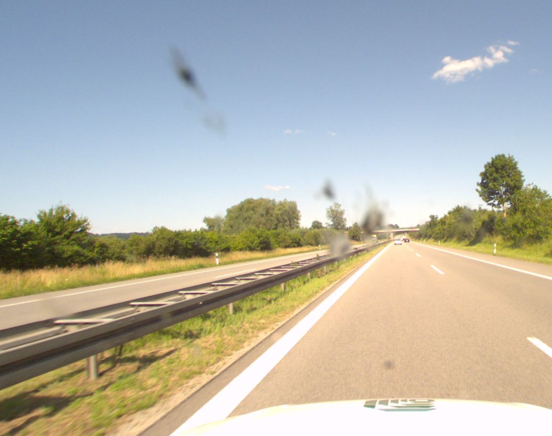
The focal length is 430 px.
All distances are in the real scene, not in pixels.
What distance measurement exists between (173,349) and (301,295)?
555 cm

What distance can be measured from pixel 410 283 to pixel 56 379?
1052 cm

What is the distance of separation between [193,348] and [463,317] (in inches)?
183

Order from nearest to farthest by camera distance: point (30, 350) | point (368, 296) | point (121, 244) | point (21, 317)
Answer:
1. point (30, 350)
2. point (368, 296)
3. point (21, 317)
4. point (121, 244)

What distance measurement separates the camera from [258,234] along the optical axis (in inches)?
3032

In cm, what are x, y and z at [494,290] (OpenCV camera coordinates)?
(603, 199, 1089)

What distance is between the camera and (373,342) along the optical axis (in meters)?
6.10

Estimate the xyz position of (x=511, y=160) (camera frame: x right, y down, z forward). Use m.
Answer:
(28.62, -7.15, 47.86)

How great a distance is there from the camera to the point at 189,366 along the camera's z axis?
5595 mm

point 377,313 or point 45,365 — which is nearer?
point 45,365

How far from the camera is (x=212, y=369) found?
551 cm

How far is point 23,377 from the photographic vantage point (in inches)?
163

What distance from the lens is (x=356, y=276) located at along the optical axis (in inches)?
675

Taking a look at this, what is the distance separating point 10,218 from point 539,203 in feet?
129

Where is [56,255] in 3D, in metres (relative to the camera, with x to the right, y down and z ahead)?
(-15.08, 2.77, 37.10)

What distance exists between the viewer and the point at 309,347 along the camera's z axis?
619cm

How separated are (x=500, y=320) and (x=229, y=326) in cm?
475

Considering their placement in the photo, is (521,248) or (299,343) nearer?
(299,343)

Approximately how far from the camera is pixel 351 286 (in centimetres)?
1362

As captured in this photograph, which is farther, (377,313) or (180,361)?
(377,313)

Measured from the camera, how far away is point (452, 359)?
4948 millimetres

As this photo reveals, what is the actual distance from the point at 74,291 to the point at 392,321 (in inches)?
656

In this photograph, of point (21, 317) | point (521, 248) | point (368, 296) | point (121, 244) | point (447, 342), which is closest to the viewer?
point (447, 342)
